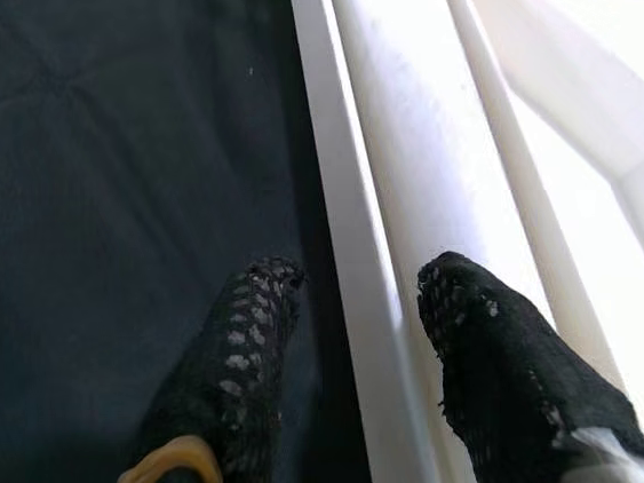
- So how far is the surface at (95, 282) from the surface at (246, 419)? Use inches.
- 3 in
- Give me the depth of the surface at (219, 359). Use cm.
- 6 cm
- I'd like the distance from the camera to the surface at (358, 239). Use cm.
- 12 cm
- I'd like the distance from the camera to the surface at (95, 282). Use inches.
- 5 in
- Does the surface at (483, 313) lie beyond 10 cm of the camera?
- no
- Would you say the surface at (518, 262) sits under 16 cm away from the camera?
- yes
